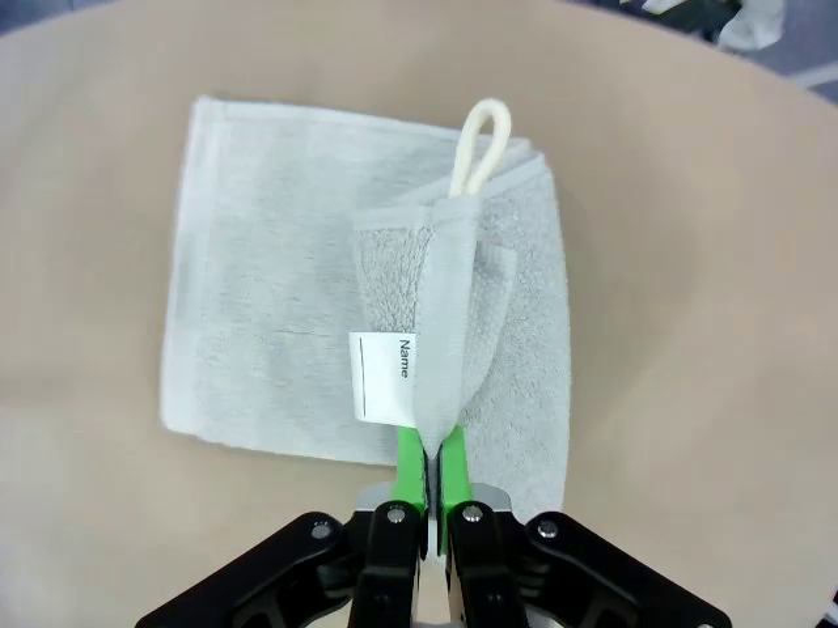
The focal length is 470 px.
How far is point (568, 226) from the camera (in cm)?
24.1
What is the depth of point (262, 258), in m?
0.228
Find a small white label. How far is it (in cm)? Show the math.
Position in the image: (382, 356)
Edge pixels: (382, 332), (382, 423)
Size in pixels = 423 − 332 = 91 px
Actual size ≈ 2.8 cm
Depth = focal length × actual size ÷ size in pixels = 470 × 2.8 ÷ 91 = 14.5 cm
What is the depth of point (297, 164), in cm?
22.2
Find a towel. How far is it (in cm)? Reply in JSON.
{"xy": [266, 301], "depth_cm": 23.2}
